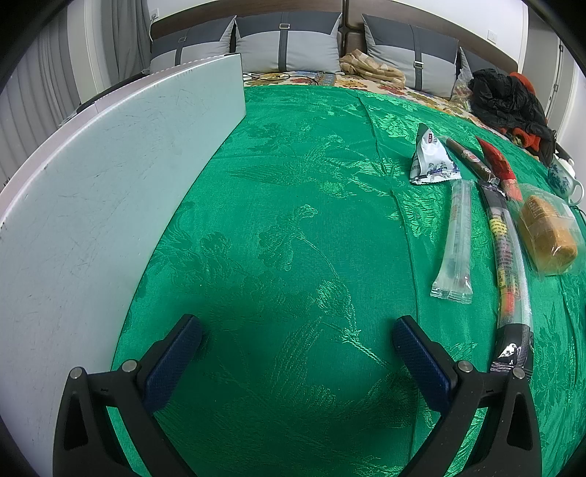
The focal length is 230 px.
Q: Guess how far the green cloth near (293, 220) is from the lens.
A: 15.6 cm
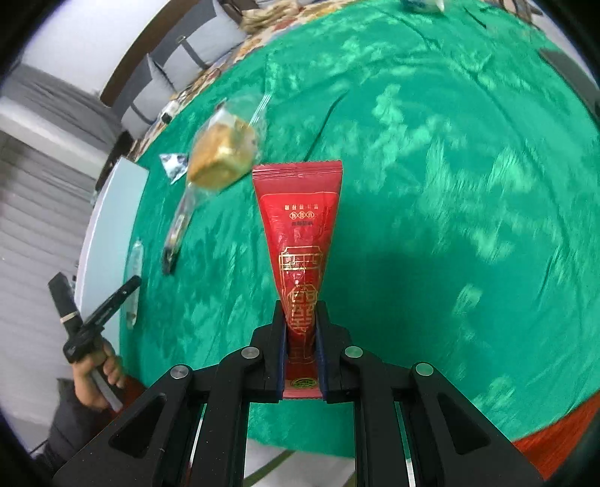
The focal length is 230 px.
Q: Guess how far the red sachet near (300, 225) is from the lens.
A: 8.9 cm
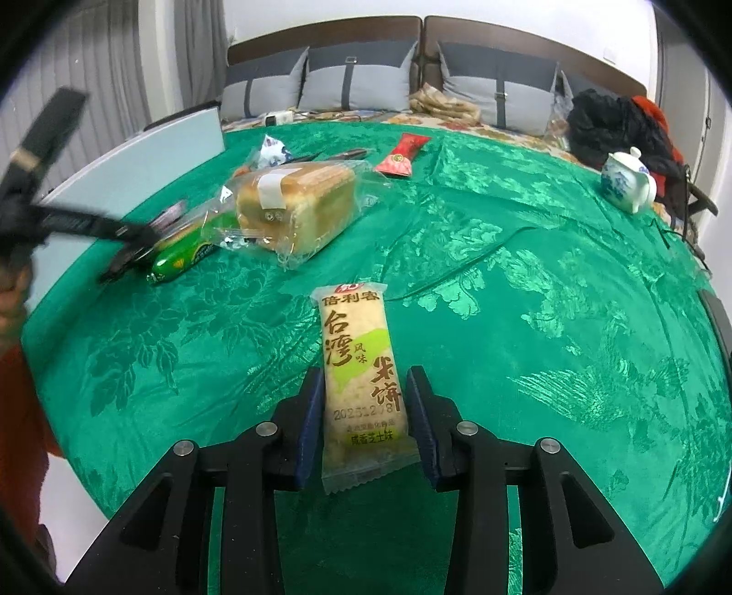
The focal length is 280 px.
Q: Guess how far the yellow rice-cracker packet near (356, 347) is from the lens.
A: 11.9 cm
